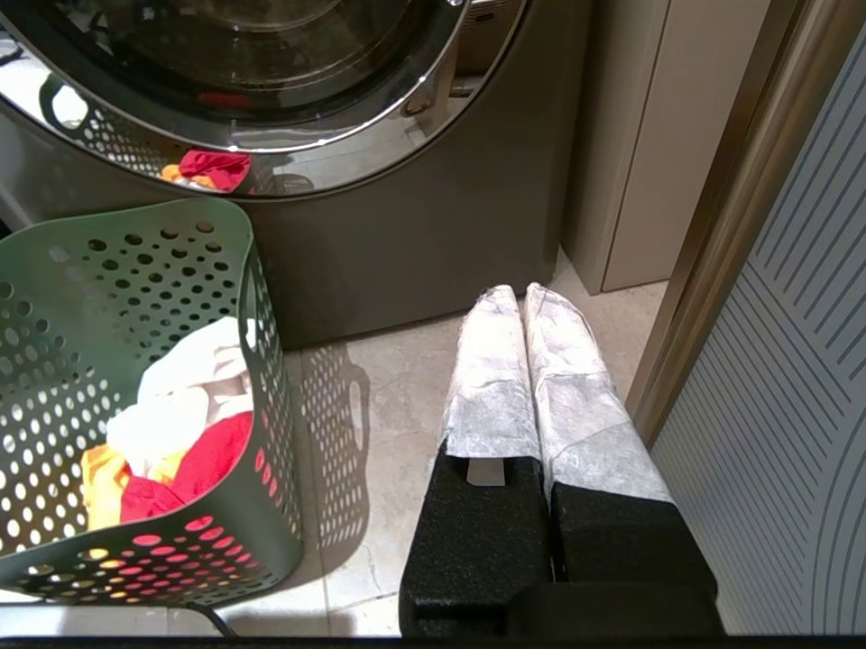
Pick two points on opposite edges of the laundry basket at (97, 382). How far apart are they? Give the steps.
Physical span ≈ 38.6 cm
Opposite edges: (97, 214), (97, 602)
Span in the image = 602 - 214 = 388 px
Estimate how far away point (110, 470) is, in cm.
62.5
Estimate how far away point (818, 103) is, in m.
0.308
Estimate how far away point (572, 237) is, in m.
0.912
